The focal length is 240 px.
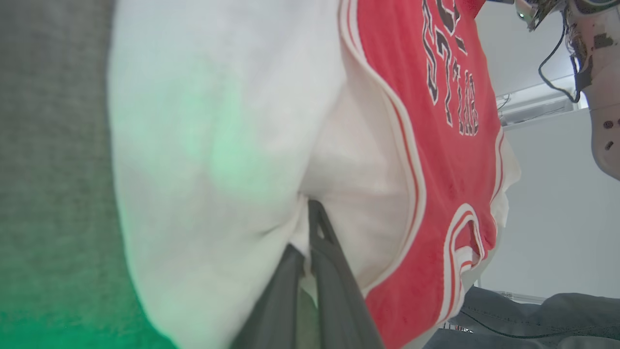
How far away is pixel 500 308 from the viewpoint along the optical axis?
2.395 ft

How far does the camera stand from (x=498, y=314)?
28.17 inches
